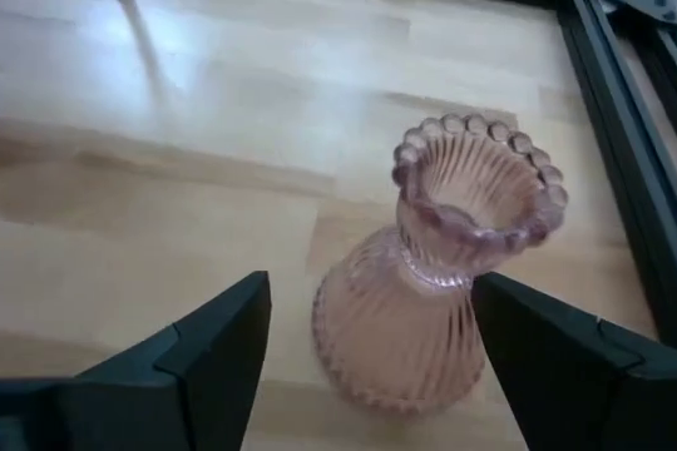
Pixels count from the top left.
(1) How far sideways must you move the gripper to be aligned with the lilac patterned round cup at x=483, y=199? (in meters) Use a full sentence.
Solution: Relative to the jaws, the side-to-side position of the lilac patterned round cup at x=483, y=199 is 0.026 meters to the right.
